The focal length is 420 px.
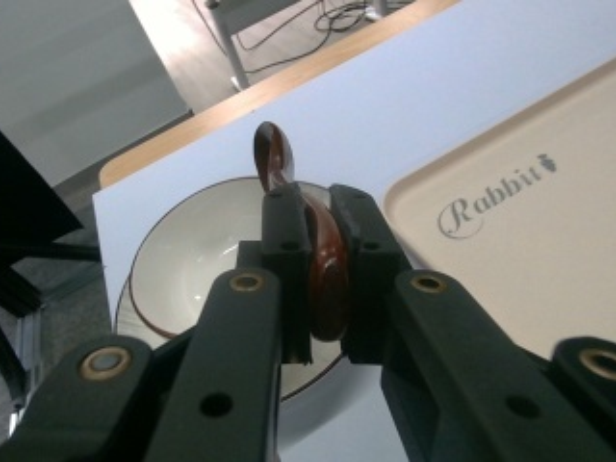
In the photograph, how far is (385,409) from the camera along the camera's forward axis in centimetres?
22.6

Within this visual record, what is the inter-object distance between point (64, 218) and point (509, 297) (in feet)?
4.521

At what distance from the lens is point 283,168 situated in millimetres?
161

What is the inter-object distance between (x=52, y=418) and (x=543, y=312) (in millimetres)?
249

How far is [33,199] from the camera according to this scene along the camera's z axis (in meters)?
1.210

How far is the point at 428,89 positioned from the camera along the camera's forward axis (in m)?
0.419

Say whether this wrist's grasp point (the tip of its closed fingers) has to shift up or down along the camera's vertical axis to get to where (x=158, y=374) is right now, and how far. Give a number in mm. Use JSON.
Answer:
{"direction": "down", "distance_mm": 21}

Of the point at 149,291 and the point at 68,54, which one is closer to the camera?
the point at 149,291

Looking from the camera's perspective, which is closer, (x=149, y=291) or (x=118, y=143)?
(x=149, y=291)

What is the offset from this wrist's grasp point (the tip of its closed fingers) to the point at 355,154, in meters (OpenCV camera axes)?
(0.038, -0.070, 0.267)

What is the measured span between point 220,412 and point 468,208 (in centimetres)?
27.8

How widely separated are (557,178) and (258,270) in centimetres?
28.7

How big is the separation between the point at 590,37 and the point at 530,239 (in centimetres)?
26.0

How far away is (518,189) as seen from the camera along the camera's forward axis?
300 mm

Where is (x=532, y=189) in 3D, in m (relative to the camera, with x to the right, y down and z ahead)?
(0.155, -0.029, 0.297)

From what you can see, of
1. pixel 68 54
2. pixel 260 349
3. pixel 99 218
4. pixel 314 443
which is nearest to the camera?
pixel 260 349

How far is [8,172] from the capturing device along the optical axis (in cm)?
113.7

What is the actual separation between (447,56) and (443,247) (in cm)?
26.3

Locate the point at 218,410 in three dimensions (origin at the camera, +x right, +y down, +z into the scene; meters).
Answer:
(-0.012, 0.024, 0.054)

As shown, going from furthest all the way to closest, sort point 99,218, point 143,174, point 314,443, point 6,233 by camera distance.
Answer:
point 6,233, point 143,174, point 99,218, point 314,443

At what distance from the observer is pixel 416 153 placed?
36.0 centimetres

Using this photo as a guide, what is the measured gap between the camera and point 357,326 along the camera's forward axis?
0.089 meters

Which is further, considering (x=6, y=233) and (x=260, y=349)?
(x=6, y=233)

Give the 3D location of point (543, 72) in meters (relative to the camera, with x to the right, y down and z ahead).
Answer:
(0.214, -0.144, 0.388)

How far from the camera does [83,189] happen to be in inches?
69.41

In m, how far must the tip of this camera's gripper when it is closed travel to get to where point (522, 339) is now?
0.173

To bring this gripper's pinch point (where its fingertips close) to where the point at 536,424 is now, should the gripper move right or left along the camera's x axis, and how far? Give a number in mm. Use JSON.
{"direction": "right", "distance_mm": 23}
